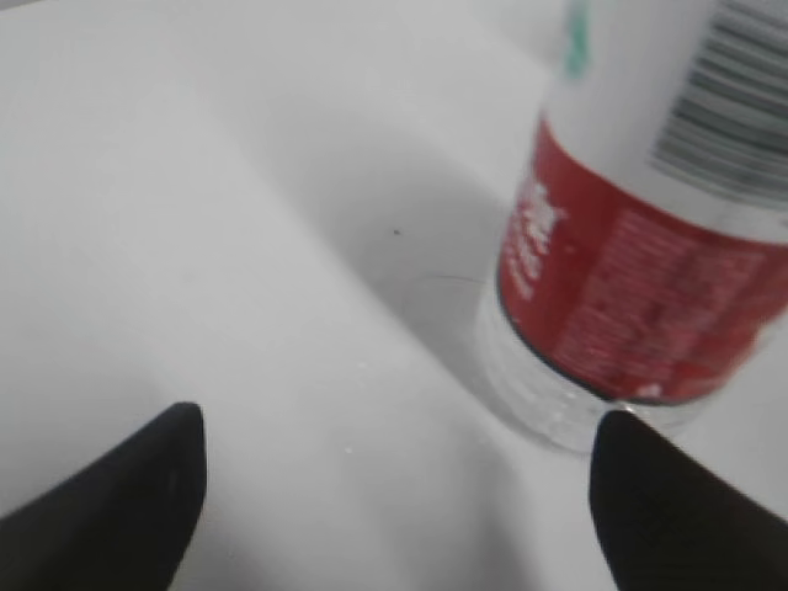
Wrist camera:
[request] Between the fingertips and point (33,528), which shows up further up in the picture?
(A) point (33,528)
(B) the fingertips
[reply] B
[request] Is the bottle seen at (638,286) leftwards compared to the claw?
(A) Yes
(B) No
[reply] B
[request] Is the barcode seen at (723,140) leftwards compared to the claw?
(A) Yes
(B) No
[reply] B
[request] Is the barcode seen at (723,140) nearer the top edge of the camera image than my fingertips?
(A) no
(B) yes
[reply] B
